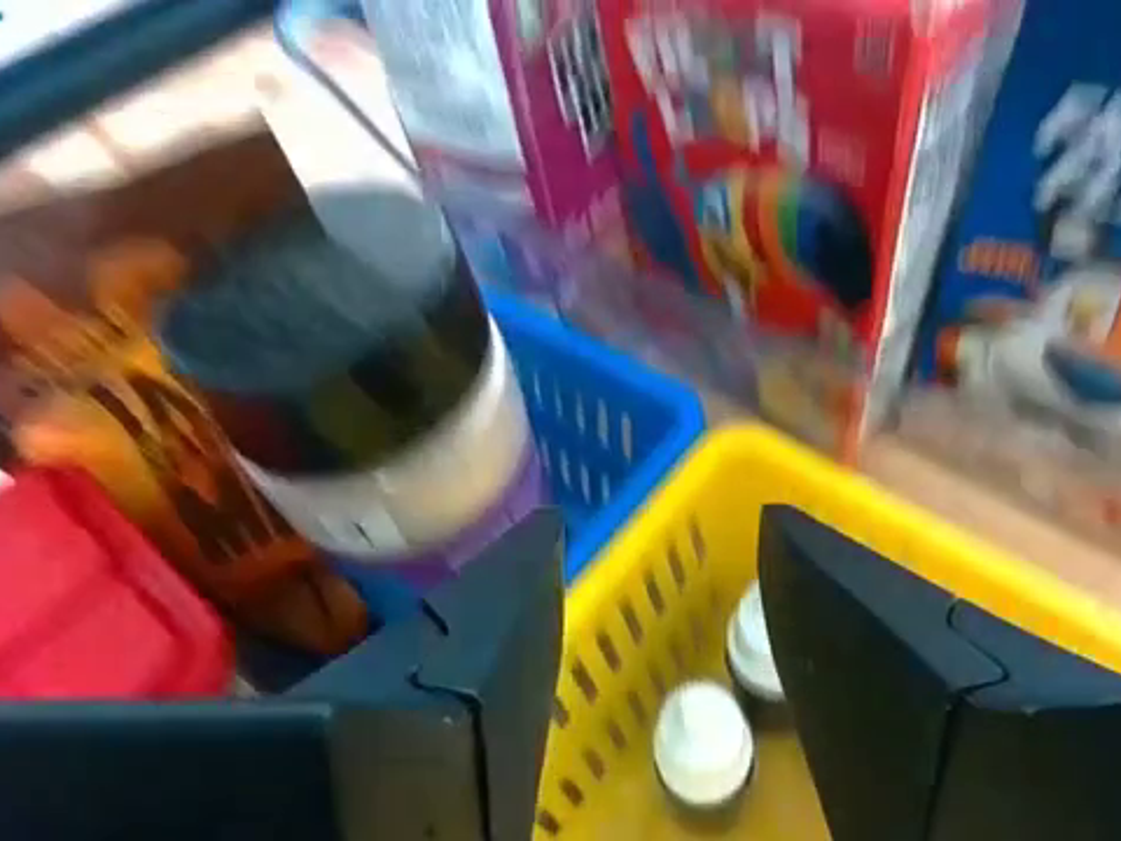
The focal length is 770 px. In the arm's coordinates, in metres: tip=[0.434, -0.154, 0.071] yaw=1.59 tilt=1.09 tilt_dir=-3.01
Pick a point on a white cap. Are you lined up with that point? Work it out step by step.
White cap: at (706, 739)
Where the gripper would land, going straight down: (712, 676)
Gap right in the image ≈ -0.001 m
Gap up in the image ≈ -0.014 m
Image right, in the arm's axes = (cos(yaw), sin(yaw)) = (cos(1.59), sin(1.59)) = (-0.019, 1.000)
Image up, in the arm's axes = (-sin(yaw), cos(yaw)) = (-1.000, -0.019)
Move = gap right × image right + gap up × image up = -0.001 × (-0.019, 1.000) + (-0.014) × (-1.000, -0.019) = (0.014, -0.001) m
Target = tip + move = (0.434, -0.154) + (0.014, -0.001) = (0.448, -0.155) m
Distance to move = √(0.014² + (-0.001)²) = 0.014 m
Lined up (within 0.02 m)? 0.014 < 0.02, so yes
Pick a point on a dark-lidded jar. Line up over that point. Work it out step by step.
Dark-lidded jar: at (332, 342)
Where the gripper would land, going straight down: (712, 676)
Gap right in the image ≈ -0.040 m
Gap up in the image ≈ 0.014 m
Image right, in the arm's axes = (cos(yaw), sin(yaw)) = (cos(1.59), sin(1.59)) = (-0.019, 1.000)
Image up, in the arm's axes = (-sin(yaw), cos(yaw)) = (-1.000, -0.019)
Move = gap right × image right + gap up × image up = -0.040 × (-0.019, 1.000) + 0.014 × (-1.000, -0.019) = (-0.013, -0.040) m
Target = tip + move = (0.434, -0.154) + (-0.013, -0.040) = (0.421, -0.194) m
Distance to move = √((-0.013)² + (-0.040)²) = 0.042 m
Lined up to begin with (within 0.02 m)? 0.042 ≥ 0.02, so no
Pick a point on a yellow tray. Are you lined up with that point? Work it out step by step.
Yellow tray: at (659, 592)
Where the gripper would land, going straight down: (712, 676)
Gap right in the image ≈ -0.008 m
Gap up in the image ≈ 0.013 m
Image right, in the arm's axes = (cos(yaw), sin(yaw)) = (cos(1.59), sin(1.59)) = (-0.019, 1.000)
Image up, in the arm's axes = (-sin(yaw), cos(yaw)) = (-1.000, -0.019)
Move = gap right × image right + gap up × image up = -0.008 × (-0.019, 1.000) + 0.013 × (-1.000, -0.019) = (-0.013, -0.008) m
Target = tip + move = (0.434, -0.154) + (-0.013, -0.008) = (0.421, -0.162) m
Distance to move = √((-0.013)² + (-0.008)²) = 0.015 m
Lined up (within 0.02 m)? 0.015 < 0.02, so yes
